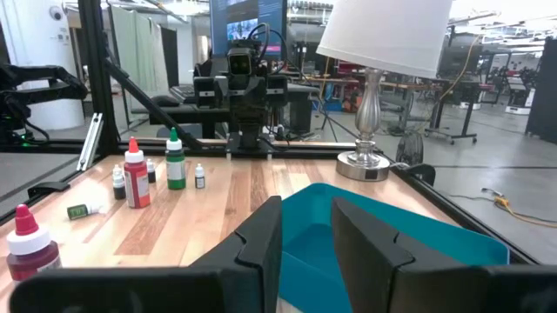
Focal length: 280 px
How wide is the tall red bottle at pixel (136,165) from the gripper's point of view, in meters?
0.033 meters or so.
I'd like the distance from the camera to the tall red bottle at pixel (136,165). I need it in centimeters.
I'd say 45.9 centimeters.
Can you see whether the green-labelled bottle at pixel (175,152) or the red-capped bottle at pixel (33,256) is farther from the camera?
The green-labelled bottle, I'd say.
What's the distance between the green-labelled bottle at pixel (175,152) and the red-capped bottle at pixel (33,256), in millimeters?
I get 310 millimeters.
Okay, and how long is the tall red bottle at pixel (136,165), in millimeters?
I'd guess 121 millimeters.
